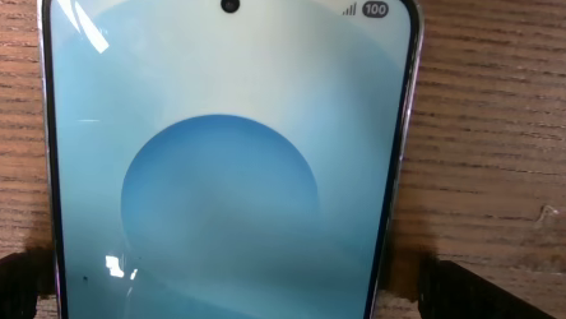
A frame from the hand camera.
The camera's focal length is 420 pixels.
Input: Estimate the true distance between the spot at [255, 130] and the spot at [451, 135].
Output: 4.3 centimetres
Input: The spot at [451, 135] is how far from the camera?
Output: 9.5 centimetres
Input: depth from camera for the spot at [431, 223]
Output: 10.1 centimetres
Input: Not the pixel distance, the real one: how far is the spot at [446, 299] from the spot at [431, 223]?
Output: 1.6 centimetres
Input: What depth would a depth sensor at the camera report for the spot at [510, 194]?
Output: 10.1 centimetres
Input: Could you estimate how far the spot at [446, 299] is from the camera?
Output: 9.6 centimetres
